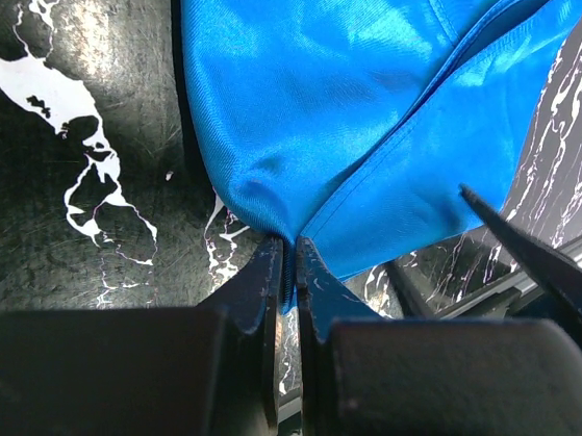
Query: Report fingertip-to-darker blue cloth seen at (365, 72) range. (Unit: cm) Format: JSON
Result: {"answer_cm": 7.8}
